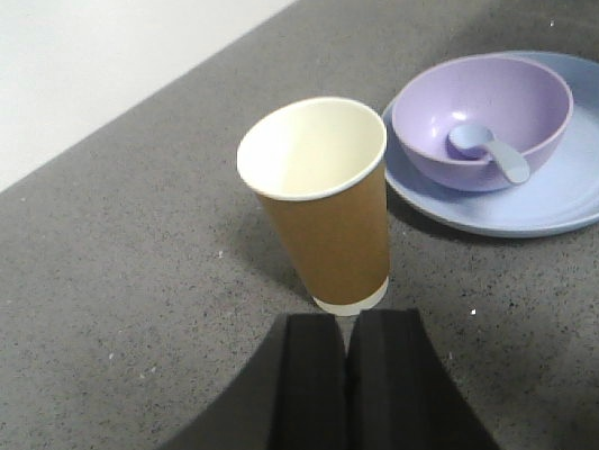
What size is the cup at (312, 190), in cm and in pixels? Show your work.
Actual size: about 14.4 cm
Opposite edges: (310, 99), (315, 303)
Apparent size = sqrt((315 - 310)^2 + (303 - 99)^2) = 204 px
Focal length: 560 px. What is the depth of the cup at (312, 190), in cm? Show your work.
Depth = focal length * actual size / apparent size = 560 * 14.4 / 204 = 39.5 cm
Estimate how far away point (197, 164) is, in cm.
55.2
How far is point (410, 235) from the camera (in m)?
0.434
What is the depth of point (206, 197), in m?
0.515
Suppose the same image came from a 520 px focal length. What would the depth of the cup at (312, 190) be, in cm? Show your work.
Depth = focal length * actual size / apparent size = 520 * 14.4 / 204 = 36.7 cm
